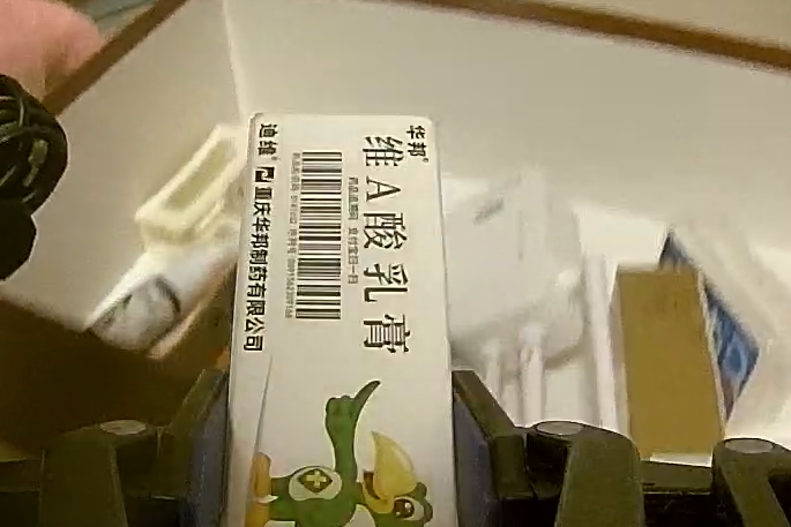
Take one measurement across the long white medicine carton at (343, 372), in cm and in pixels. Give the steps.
Real span ≈ 3.4 cm
Opposite edges: (231, 371), (451, 374)
Apparent span = √((451 − 231)² + (374 − 371)²) = 220 px
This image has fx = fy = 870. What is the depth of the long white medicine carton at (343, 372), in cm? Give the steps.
Distance = focal length × real span ÷ apparent span = 870 × 3.4 ÷ 220 = 13.4 cm
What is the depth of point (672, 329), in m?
0.309
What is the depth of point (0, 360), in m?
0.290
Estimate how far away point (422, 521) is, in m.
0.119
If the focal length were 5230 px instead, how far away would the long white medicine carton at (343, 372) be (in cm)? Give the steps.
Distance = focal length × real span ÷ apparent span = 5230 × 3.4 ÷ 220 = 80.8 cm
